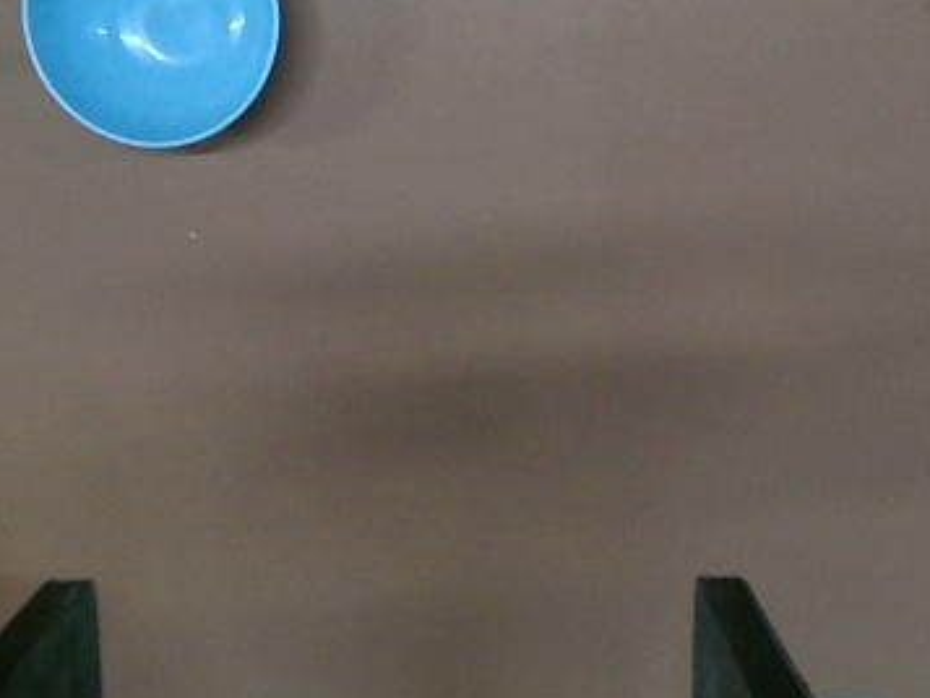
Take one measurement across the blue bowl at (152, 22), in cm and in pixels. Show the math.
Physical size ≈ 13.1 cm
Edge pixels: (24, 15), (277, 15)
Apparent size = 277 - 24 = 253 px
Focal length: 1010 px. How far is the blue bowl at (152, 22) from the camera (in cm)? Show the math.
Distance from the camera = focal length × physical size / apparent size = 1010 × 13.1 / 253 = 52.3 cm
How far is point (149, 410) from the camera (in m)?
0.61
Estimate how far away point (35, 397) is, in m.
0.61
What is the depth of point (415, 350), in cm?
60.0
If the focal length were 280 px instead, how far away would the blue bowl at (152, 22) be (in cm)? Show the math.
Distance from the camera = focal length × physical size / apparent size = 280 × 13.1 / 253 = 14.5 cm
